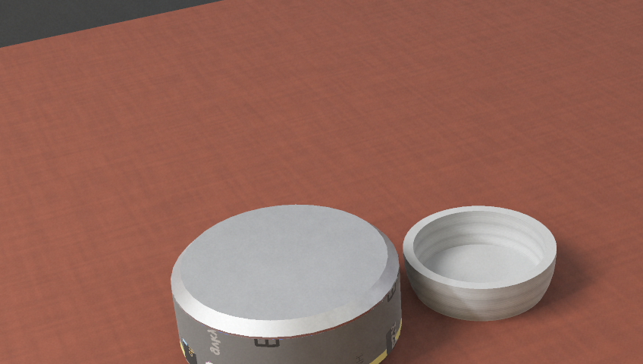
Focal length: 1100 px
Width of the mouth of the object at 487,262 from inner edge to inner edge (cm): 5.2 cm
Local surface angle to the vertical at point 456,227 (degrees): 7°
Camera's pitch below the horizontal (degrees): 29°
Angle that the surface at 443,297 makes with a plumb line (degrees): 7°
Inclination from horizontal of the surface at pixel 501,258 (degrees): 0°
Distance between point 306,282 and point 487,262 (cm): 9.6 cm
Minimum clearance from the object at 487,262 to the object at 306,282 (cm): 0.8 cm
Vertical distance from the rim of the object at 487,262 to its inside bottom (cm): 1.5 cm
